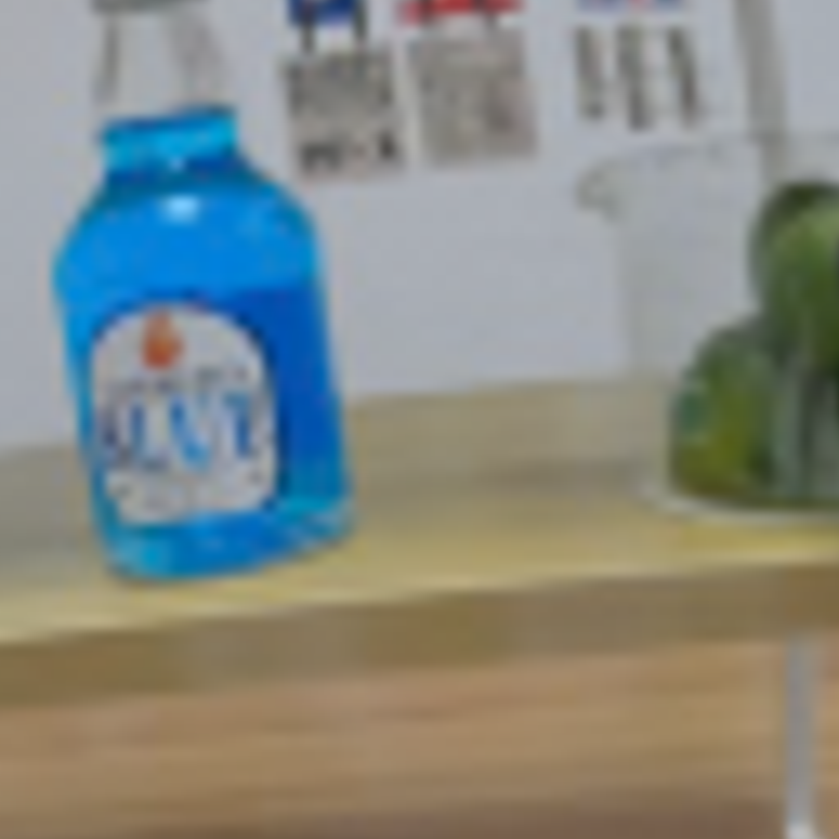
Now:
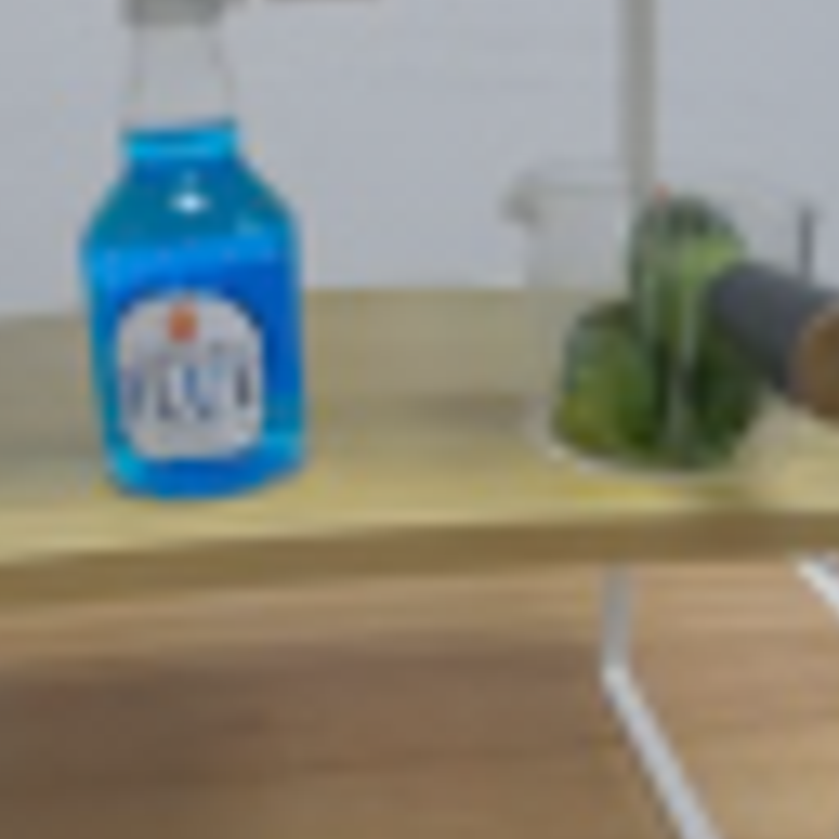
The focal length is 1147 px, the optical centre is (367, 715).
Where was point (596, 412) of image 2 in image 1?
[720, 445]
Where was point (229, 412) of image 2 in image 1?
[231, 460]
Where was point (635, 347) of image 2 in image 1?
[763, 358]
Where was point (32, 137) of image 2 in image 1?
hidden
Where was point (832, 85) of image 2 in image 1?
out of view
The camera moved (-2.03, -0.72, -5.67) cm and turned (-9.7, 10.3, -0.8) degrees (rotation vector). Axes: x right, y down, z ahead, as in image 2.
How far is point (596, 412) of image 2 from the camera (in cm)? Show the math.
Same point in image 1: (720, 445)
Lens distortion: too large to triangulate
Depth ≈ 21.0 cm
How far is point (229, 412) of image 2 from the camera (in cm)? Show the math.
Same point in image 1: (231, 460)
Lens distortion: too large to triangulate
Depth ≈ 19.7 cm
